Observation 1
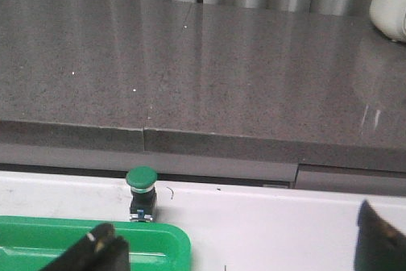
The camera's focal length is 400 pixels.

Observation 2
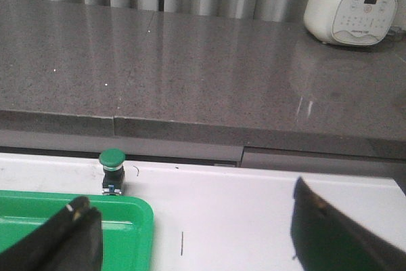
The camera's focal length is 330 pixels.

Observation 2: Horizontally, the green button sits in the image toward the left.
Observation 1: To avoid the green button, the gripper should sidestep right.
